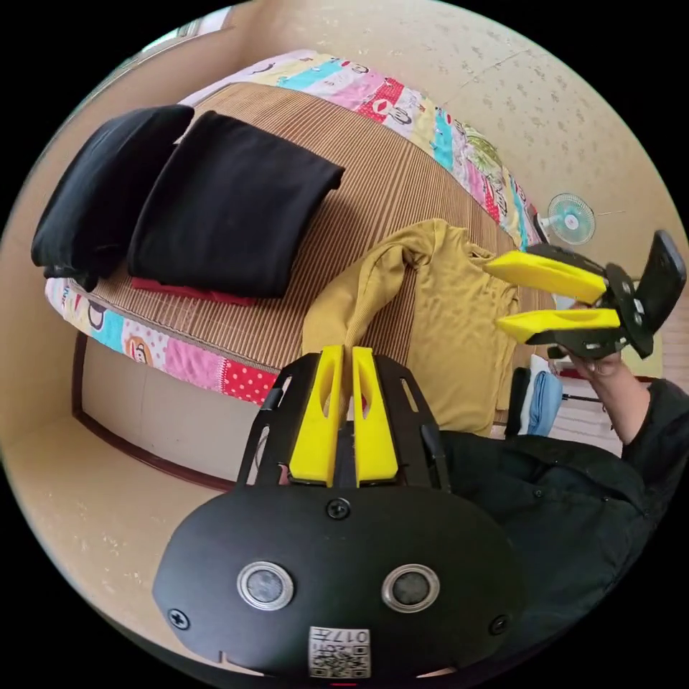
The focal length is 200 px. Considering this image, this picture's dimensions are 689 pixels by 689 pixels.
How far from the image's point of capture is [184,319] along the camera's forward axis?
351 millimetres

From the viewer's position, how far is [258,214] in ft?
0.828

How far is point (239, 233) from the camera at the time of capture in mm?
245

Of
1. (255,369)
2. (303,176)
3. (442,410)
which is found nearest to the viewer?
(303,176)

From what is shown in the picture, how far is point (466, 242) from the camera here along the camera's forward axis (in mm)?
605

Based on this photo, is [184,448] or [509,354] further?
[184,448]

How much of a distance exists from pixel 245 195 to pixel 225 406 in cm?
119.0

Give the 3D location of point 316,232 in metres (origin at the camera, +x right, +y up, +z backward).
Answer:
(-0.071, 0.282, -0.428)

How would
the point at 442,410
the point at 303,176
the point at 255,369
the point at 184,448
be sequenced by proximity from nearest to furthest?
the point at 303,176, the point at 255,369, the point at 442,410, the point at 184,448

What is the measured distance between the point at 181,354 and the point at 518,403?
1242mm

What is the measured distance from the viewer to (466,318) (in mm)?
603

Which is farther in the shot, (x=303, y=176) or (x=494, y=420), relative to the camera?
(x=494, y=420)

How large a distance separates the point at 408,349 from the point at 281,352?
0.317 meters

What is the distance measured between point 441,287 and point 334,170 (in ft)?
1.418

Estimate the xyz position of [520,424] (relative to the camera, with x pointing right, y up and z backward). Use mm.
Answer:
(829, -344, -706)

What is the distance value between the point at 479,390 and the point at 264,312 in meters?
0.737

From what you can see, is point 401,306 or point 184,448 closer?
point 401,306

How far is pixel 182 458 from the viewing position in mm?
978

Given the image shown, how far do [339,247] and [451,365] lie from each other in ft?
1.546

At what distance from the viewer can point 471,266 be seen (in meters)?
0.605

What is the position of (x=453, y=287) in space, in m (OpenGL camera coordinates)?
(0.344, 0.205, -0.572)

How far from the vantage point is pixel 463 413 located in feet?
1.965

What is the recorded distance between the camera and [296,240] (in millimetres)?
276
